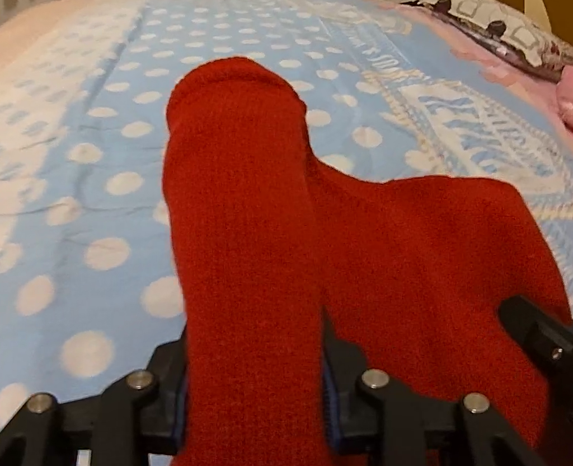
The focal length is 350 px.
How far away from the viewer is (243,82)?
5.93 inches

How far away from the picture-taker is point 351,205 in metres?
0.166

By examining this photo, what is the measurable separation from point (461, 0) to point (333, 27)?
2.425 feet

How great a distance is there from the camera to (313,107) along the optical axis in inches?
14.07

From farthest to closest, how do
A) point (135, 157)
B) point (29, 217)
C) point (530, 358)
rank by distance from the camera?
point (135, 157) > point (29, 217) > point (530, 358)

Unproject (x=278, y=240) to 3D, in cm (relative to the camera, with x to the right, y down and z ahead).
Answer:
(-0.2, 0.2, 10.1)

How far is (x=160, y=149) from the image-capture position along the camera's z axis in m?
0.284

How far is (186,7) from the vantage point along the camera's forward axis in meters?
0.623

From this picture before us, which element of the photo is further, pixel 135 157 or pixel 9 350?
pixel 135 157

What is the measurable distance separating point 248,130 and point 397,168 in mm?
210

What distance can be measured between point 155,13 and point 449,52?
2.184 feet

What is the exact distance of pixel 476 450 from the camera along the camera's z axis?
53mm

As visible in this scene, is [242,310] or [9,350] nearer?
[242,310]

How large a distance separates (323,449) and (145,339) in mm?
135

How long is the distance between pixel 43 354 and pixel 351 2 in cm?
114.1

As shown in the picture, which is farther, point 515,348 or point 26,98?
point 26,98

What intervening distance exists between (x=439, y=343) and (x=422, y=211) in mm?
68

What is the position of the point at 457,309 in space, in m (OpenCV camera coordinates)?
(0.073, 0.032, 0.131)

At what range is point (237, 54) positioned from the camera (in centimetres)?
45.0

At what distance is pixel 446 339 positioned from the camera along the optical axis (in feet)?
0.409

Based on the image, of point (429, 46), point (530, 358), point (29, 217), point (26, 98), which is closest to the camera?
point (530, 358)

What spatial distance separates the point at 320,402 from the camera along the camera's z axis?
0.078 metres

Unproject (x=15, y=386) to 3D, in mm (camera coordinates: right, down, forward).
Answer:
(-151, 89, 134)
